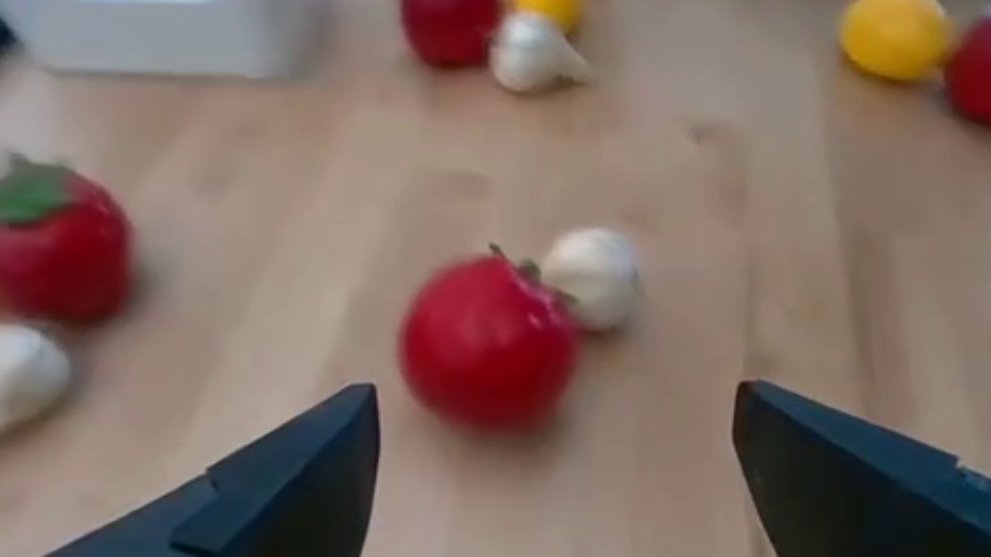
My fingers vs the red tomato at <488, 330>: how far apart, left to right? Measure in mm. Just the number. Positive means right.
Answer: -12
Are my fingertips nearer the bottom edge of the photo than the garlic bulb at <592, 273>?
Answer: yes
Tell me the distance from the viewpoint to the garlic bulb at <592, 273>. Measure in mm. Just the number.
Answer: 292
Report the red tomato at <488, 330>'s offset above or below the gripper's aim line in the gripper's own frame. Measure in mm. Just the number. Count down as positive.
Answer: 38
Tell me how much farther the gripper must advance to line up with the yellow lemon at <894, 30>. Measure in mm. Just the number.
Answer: 357
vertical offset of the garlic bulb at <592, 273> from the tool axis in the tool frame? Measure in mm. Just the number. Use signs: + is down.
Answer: 32
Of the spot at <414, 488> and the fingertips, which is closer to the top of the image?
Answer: the fingertips
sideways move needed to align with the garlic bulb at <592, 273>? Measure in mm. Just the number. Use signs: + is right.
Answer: 32
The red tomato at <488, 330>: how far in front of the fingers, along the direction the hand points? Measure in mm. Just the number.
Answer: 133
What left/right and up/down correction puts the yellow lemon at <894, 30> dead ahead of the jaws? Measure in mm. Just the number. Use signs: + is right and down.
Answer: [237, -70]
